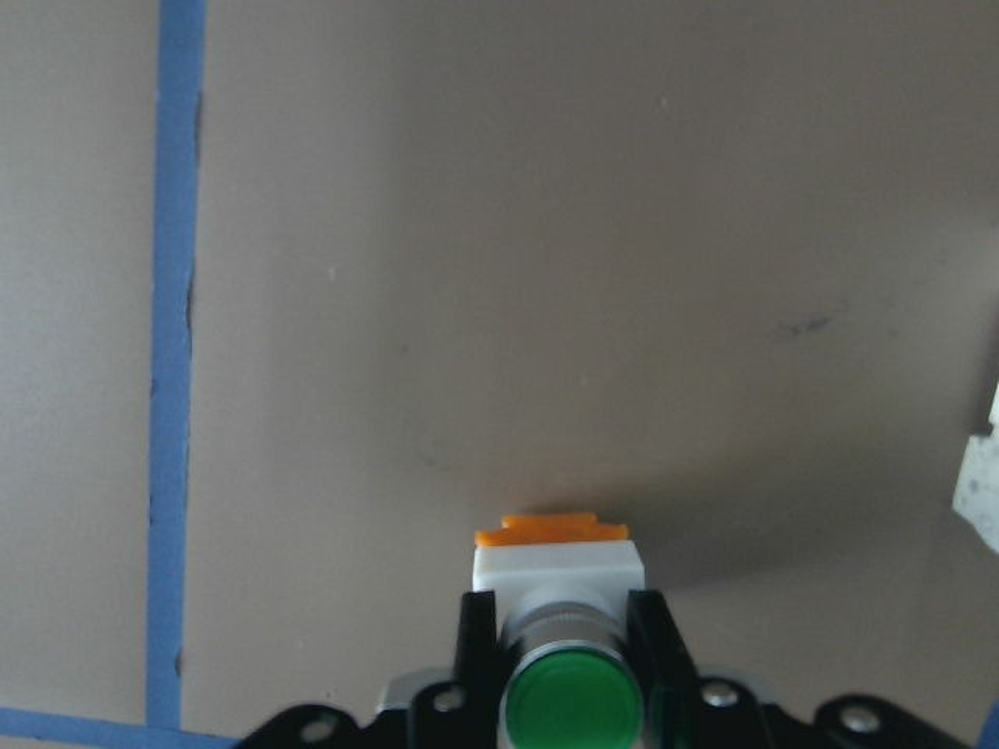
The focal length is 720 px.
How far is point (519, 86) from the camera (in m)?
0.160
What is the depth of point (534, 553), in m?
0.159
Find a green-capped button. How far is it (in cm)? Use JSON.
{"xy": [578, 701], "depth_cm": 12.7}
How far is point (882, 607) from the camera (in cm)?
19.4
